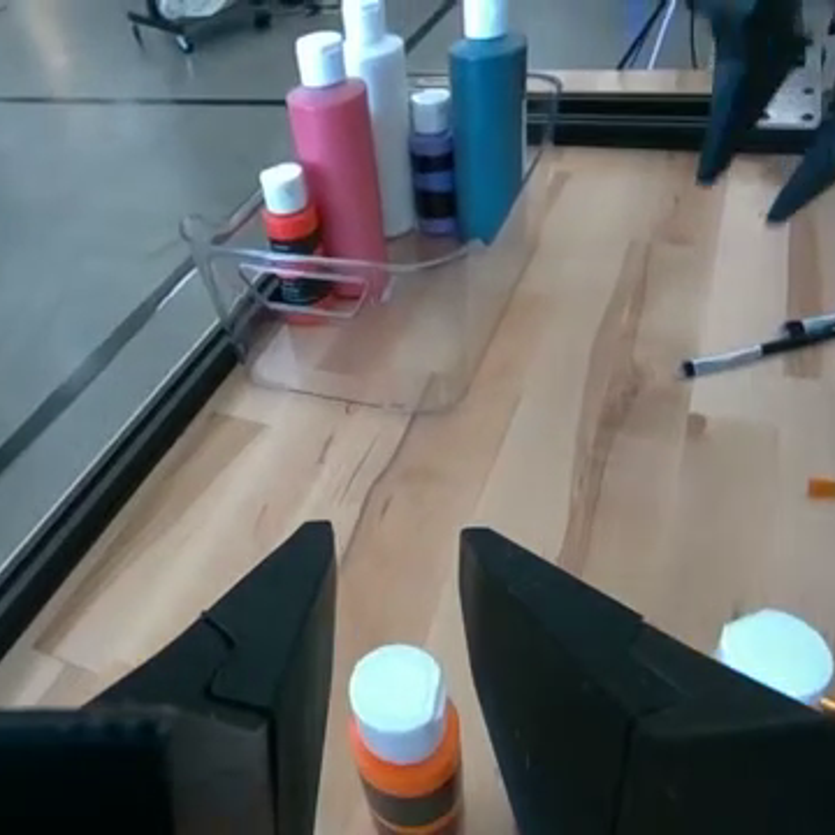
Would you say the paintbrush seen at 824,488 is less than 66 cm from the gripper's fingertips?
yes
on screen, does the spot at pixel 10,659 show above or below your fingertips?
In the picture, the spot at pixel 10,659 is below the fingertips.
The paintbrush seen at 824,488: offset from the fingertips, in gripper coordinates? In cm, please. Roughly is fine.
You'd move 22 cm right, 9 cm down and 23 cm forward.
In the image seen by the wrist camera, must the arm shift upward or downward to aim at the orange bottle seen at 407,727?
Go down.
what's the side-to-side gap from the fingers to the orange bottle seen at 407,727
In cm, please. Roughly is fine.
About 1 cm right, I think.
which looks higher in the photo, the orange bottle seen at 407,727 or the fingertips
The fingertips are higher in the photo.
